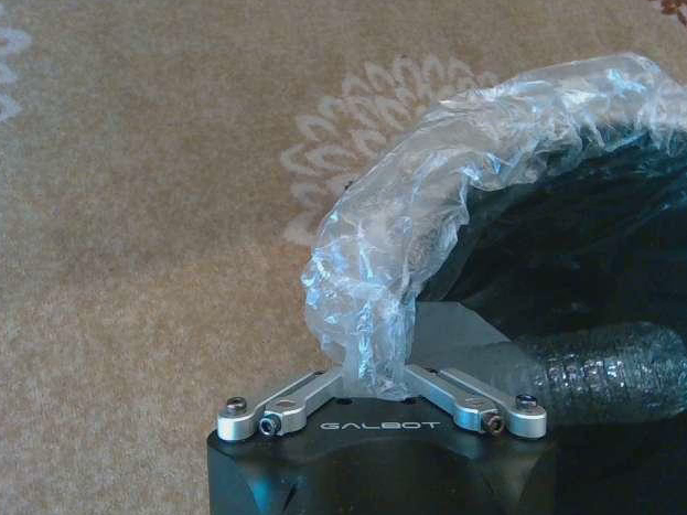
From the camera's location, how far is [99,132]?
504 mm

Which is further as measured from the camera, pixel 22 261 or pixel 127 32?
pixel 127 32

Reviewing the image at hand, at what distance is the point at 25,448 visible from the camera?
0.390 meters

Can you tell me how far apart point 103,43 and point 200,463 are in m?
0.513

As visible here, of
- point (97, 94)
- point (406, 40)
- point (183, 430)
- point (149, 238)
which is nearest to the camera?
point (183, 430)

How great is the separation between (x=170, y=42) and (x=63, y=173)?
0.222 m

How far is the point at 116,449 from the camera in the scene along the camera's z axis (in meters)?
0.402

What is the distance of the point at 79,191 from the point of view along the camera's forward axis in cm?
47.8

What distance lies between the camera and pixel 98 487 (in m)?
0.390

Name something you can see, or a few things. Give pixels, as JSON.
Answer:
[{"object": "clear liner bag", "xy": [430, 201]}]

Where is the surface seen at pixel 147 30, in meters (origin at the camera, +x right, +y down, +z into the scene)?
(-0.255, -0.296, 0.563)

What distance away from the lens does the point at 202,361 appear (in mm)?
442

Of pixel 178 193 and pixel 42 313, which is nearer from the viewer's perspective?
pixel 42 313

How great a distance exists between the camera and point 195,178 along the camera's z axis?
1.665 ft

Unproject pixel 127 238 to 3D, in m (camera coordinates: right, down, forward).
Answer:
(-0.234, -0.020, 0.470)

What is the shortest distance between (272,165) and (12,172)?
0.282 m

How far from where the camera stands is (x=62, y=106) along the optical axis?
507mm

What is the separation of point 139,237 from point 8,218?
13.3 centimetres
